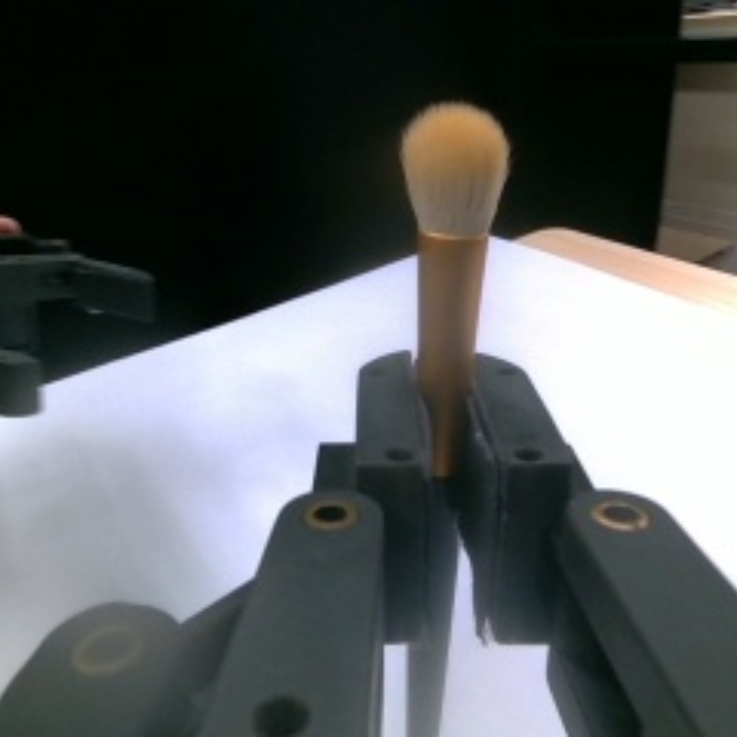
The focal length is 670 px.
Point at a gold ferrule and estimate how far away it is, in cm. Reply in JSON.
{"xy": [449, 256], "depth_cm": 8.3}
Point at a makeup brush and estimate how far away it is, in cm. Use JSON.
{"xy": [456, 142], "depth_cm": 7.5}
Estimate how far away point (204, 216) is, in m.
1.016
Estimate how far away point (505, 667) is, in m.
0.248
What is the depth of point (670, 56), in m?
1.171
